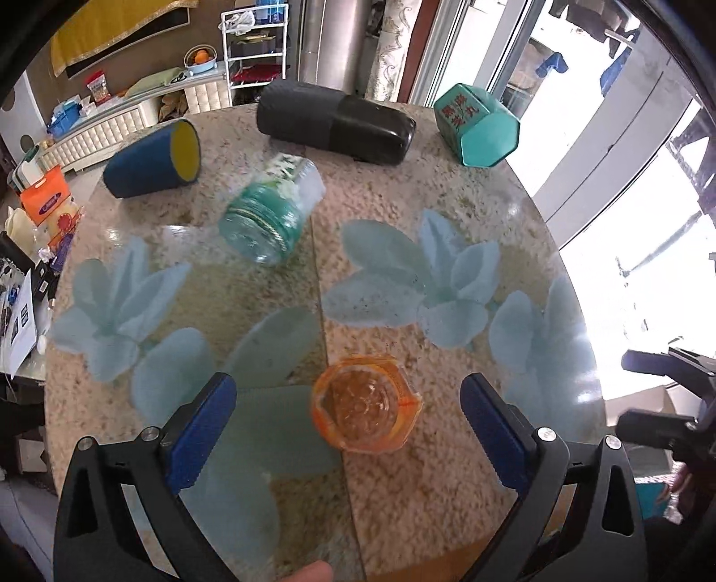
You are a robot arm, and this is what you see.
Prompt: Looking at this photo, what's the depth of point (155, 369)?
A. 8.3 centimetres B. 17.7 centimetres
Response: B

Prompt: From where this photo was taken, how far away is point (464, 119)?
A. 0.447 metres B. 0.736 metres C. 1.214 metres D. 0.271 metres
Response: D

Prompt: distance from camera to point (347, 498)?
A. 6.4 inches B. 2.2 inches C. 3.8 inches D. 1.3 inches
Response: A

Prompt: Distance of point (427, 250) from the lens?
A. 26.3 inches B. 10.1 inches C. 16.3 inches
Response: B

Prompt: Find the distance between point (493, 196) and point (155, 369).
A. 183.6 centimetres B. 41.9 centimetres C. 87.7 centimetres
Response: B

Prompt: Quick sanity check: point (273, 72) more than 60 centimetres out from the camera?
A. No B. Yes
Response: B

